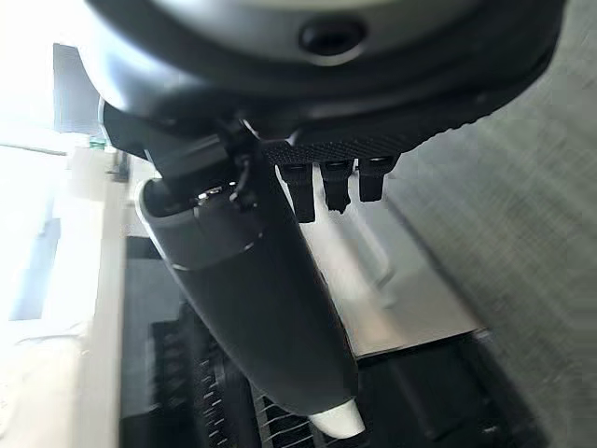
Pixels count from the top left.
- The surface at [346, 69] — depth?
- 45 mm
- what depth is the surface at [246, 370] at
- 87 mm
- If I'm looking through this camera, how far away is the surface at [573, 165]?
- 537 mm
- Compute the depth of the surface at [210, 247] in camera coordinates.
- 64 mm
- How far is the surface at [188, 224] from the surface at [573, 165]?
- 738 mm
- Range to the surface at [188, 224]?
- 61 mm
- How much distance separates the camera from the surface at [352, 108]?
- 50 mm
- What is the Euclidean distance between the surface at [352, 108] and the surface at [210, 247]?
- 41 mm
